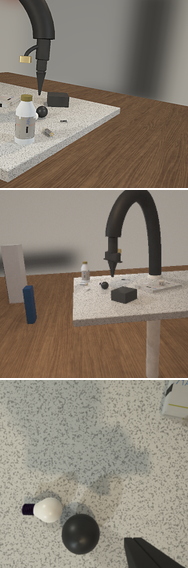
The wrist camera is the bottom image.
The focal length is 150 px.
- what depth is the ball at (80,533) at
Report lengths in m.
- That's 0.149 m.
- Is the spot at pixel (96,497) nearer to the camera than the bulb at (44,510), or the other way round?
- The closer one is the bulb at (44,510).
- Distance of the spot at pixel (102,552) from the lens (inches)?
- Its depth is about 7.5 in.
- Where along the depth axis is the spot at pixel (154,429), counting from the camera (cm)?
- 18.7 cm, roughly.
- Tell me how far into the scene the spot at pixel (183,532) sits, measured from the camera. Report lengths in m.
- 0.187 m, roughly.
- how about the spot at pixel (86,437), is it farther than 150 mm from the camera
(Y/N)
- Y
